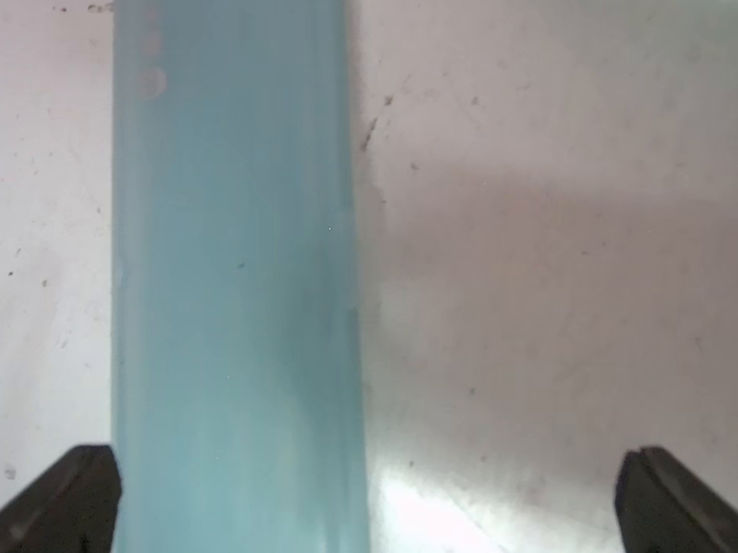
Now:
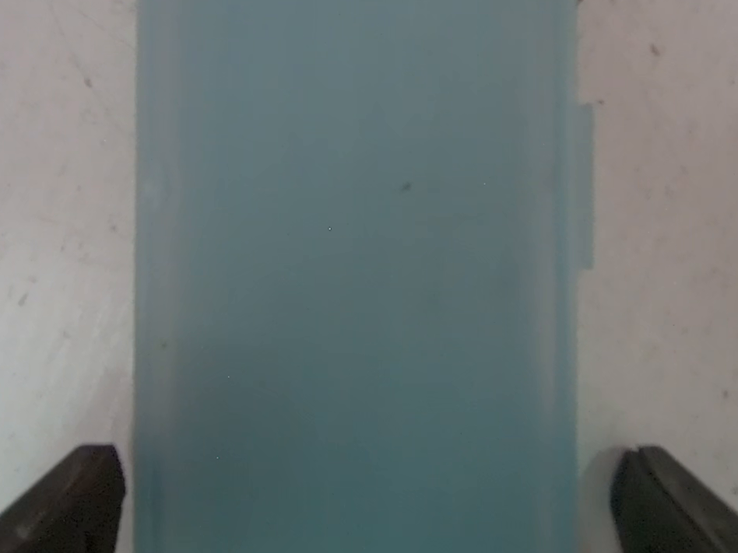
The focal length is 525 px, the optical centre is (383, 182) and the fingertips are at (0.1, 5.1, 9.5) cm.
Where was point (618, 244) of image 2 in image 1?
[398, 292]
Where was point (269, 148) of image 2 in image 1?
[183, 247]
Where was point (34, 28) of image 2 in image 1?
[70, 181]
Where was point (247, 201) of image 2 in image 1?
[172, 278]
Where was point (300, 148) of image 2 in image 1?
[199, 245]
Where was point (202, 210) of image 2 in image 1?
[149, 285]
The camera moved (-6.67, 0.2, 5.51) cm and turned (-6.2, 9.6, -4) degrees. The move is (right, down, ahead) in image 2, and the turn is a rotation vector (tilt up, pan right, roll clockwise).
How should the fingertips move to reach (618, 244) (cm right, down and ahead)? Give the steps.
Same point in image 1: (398, 292)
Lens distortion: small
With the camera's turn undone = (398, 292) rotated by (6.2, -9.6, 4) degrees = (304, 232)
Parallax in x = 304 - 618 = -314 px
Pixels from centre = 304 - 383 = -79 px
Depth = (focal length * move right - pixels from centre * move ahead) / parallax = (525 * (-6.67) - (-79) * 5.51) / (-314) = (-3501.75 - (-435.29)) / (-314) = -3066.46 / (-314) = 9.8 cm
Right of the camera = (x - centre x) * depth / focal length = (618 - 383) * 9.8 / 525 = 4.4 cm
Down from the camera = (y - centre y) * depth / focal length = (244 - 182) * 9.8 / 525 = 1.2 cm
From the fingertips = (right, down, depth) - fingertips = (4.4, 1.2, 9.8) - (0.1, 5.1, 9.5) = (4.3, -3.9, 0.3) cm
Between the fingers? no
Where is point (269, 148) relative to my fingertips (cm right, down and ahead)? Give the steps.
Same point in image 1: (183, 247)
Lens distortion: small
With the camera's turn undone = (183, 247) rotated by (6.2, -9.6, 4) degrees = (74, 174)
Parallax in x = 74 - 269 = -195 px
Pixels from centre = 74 - 383 = -309 px
Depth = (focal length * move right - pixels from centre * move ahead) / parallax = (525 * (-6.67) - (-309) * 5.51) / (-195) = (-3501.75 - (-1702.59)) / (-195) = -1799.16 / (-195) = 9.2 cm
Right of the camera = (x - centre x) * depth / focal length = (269 - 383) * 9.2 / 525 = -2.0 cm
Down from the camera = (y - centre y) * depth / focal length = (148 - 182) * 9.2 / 525 = -0.6 cm
From the fingertips = (right, down, depth) - fingertips = (-2.0, -0.6, 9.2) - (0.1, 5.1, 9.5) = (-2.1, -5.7, -0.3) cm
Between the fingers? no
